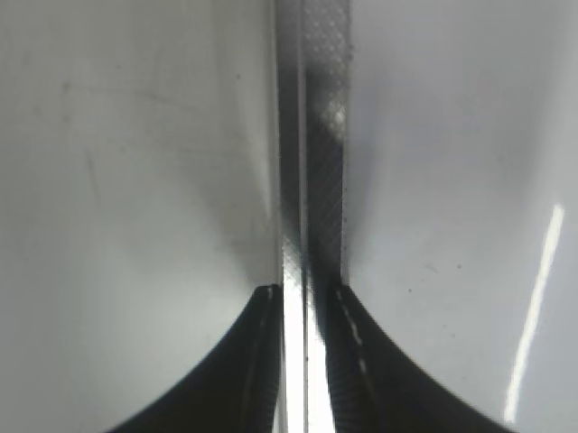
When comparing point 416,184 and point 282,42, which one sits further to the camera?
point 416,184

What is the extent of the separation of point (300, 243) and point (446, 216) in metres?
0.04

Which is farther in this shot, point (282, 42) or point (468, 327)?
point (468, 327)

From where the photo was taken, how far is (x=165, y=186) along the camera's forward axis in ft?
0.37

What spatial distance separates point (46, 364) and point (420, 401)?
10.8 centimetres

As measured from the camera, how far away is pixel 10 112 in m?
0.10

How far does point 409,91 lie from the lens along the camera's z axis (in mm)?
106

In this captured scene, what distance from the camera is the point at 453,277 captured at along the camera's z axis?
129 mm

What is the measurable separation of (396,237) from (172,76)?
0.07 meters

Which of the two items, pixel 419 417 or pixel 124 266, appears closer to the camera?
pixel 419 417

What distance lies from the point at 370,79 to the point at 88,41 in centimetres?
6.3

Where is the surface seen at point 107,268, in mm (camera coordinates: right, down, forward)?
(-48, 18, 118)

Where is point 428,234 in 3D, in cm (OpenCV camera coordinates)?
(3.7, 0.9, 11.8)

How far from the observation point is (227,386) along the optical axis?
0.07 metres

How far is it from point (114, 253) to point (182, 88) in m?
0.05

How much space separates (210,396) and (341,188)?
2.19 inches

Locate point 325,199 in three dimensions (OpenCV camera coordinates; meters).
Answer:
(0.009, 0.000, 0.107)

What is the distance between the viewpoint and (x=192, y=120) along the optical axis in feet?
0.35

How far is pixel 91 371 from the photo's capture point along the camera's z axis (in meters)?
0.13

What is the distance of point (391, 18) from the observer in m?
0.10

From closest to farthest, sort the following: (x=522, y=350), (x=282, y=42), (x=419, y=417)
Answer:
(x=419, y=417), (x=282, y=42), (x=522, y=350)

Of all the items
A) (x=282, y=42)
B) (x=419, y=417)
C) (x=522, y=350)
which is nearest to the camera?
(x=419, y=417)

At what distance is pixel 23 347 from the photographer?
0.12 m
